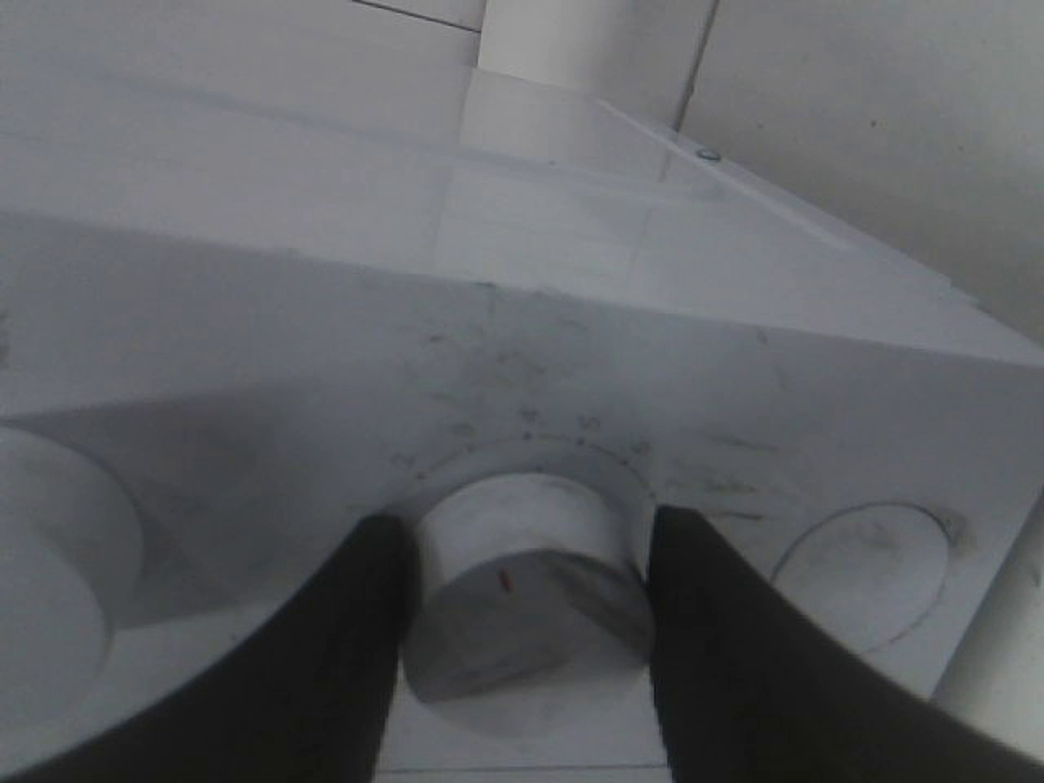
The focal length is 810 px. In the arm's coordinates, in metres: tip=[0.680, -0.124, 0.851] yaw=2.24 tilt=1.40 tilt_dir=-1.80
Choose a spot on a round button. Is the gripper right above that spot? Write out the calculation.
Round button: at (865, 563)
Spot straight below the gripper: (522, 570)
Offset right in the picture ≈ -0.008 m, after correcting for the viewing angle (in raw pixels, the point is right of the landing spot)
Offset up in the picture ≈ 0.009 m
Picture right, in the arm's axes = (cos(yaw), sin(yaw)) = (cos(2.24), sin(2.24)) = (-0.620, 0.784)
Picture up, in the arm's axes = (-sin(yaw), cos(yaw)) = (-0.784, -0.620)
Move = offset right · picture right + offset up · picture up = -0.008 · (-0.620, 0.784) + 0.009 · (-0.784, -0.620) = (-0.002, -0.012) m
Goal = tip + move = (0.680, -0.124) + (-0.002, -0.012) = (0.678, -0.136) m
Distance to move = √((-0.002)² + (-0.012)²) = 0.012 m
Lined up (within 0.02 m)? 0.012 < 0.02, so yes
